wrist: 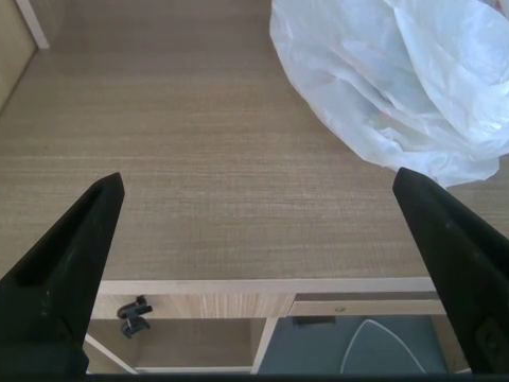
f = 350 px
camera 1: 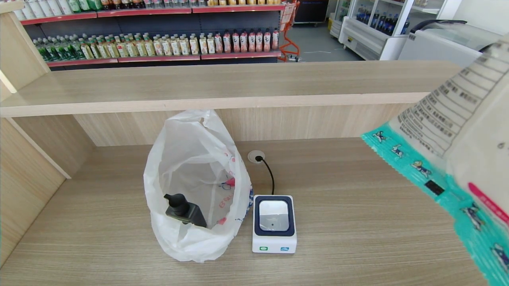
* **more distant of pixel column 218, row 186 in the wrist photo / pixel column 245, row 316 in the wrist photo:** Pixel column 245, row 316 in the wrist photo.
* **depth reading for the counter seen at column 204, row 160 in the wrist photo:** 33.5 centimeters.
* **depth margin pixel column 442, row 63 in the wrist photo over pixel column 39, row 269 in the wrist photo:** 16.4 centimeters.
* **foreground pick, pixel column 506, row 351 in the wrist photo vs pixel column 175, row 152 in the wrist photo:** Pixel column 506, row 351 in the wrist photo.
